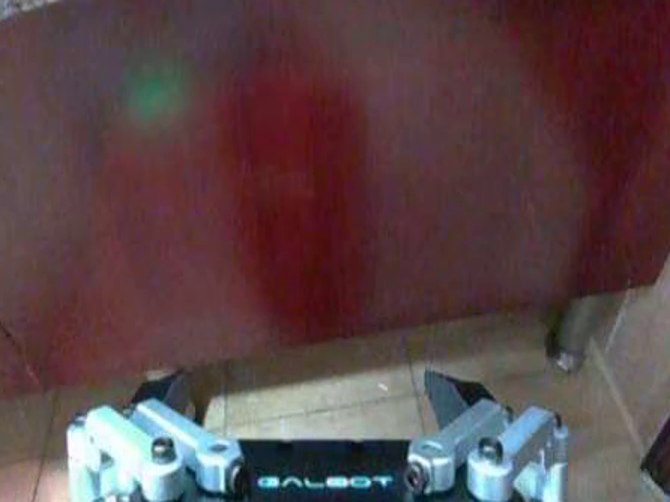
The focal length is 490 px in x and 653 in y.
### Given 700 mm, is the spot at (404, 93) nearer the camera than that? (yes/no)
yes

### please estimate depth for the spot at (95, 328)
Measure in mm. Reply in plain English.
Around 551 mm.

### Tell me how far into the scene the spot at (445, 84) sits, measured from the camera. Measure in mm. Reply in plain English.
Looks like 440 mm.

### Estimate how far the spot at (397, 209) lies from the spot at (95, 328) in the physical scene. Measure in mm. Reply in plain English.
They're about 361 mm apart.

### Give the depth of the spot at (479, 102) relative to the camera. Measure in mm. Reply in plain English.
Maybe 455 mm.

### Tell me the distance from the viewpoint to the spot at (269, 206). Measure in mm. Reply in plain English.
It's 487 mm away.

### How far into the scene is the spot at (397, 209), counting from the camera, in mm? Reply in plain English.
517 mm from the camera.

